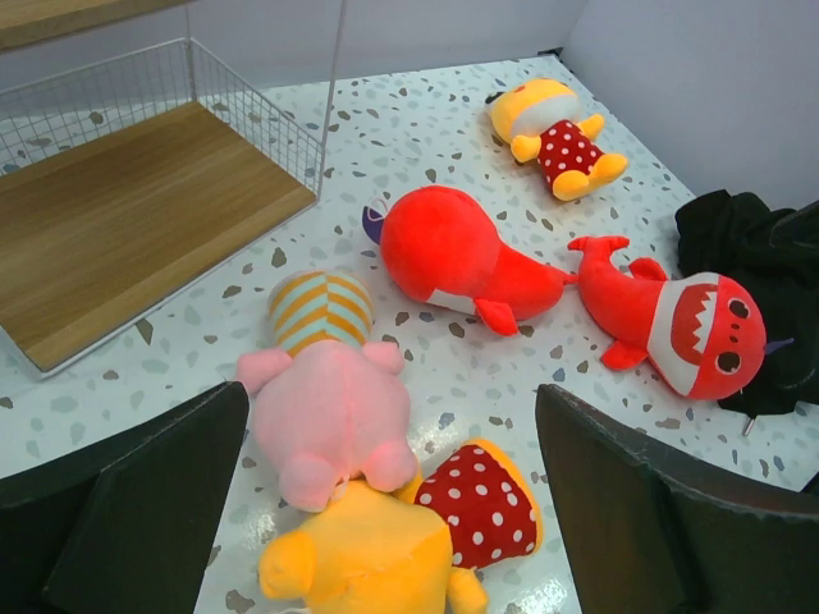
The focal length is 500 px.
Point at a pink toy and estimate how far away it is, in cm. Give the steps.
Position in the image: (330, 416)
Edge pixels: (255, 436), (409, 410)
Apparent size = sqrt((409 - 255)^2 + (436 - 410)^2) = 156 px
Real size ≈ 10.8 cm
Depth = focal length * real size / apparent size = 500 * 10.8 / 156 = 34.6 cm
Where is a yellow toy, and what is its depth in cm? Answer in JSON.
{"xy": [379, 553], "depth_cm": 29.1}
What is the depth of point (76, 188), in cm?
45.6
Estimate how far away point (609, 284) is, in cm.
52.1
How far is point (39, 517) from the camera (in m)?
0.065
